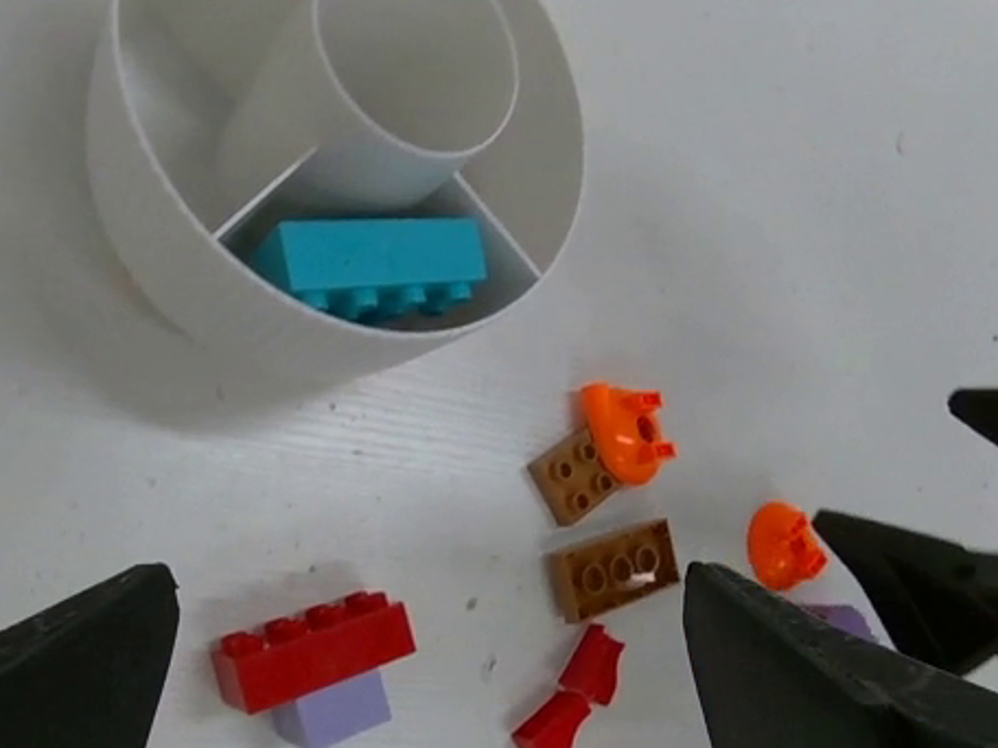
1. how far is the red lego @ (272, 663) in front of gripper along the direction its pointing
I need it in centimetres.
5.1
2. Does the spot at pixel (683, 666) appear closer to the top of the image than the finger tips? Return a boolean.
False
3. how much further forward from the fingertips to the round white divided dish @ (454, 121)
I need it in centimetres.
16.5
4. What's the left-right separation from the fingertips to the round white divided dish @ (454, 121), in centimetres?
right by 0.6
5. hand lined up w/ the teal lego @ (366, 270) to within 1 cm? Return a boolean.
False
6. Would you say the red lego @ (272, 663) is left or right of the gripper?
left
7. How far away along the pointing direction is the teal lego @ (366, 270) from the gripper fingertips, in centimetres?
12.0
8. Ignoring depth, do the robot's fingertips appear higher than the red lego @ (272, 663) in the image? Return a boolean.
True
